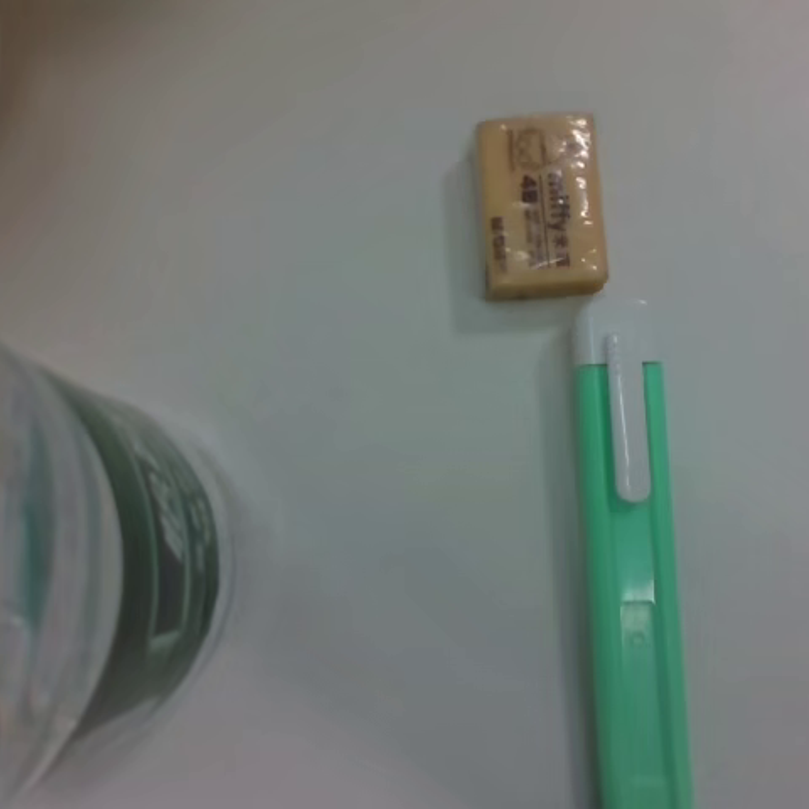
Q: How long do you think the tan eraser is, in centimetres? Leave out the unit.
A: 3.4
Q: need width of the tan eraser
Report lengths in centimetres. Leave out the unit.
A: 2.2
